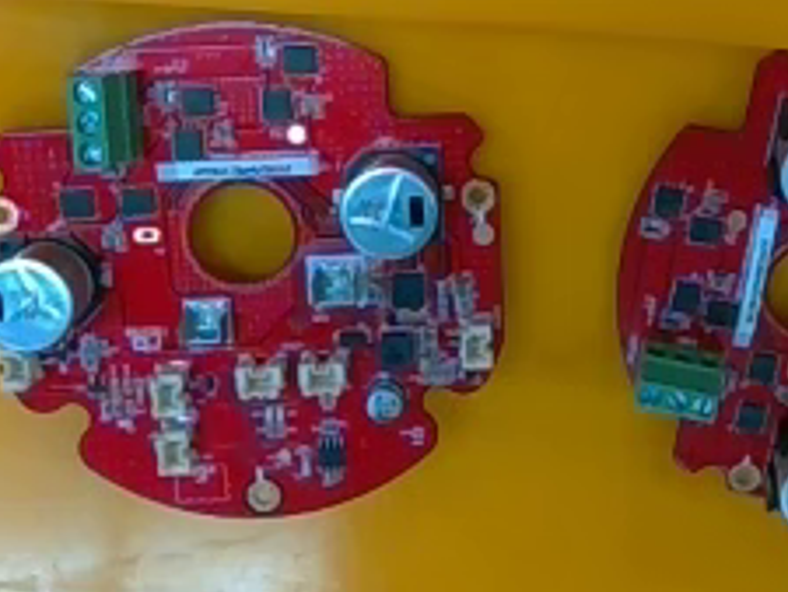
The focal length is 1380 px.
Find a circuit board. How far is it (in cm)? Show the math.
Location: (92, 267)
Endpoints: (241, 26), (241, 516)
Size in the image = 516 - 26 = 490 px
True size ≈ 9.3 cm
Distance from the camera = focal length * true size / size in the image = 1380 * 9.3 / 490 = 26.2 cm
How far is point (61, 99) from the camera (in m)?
0.242
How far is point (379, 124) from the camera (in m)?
0.244
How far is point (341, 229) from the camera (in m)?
0.230
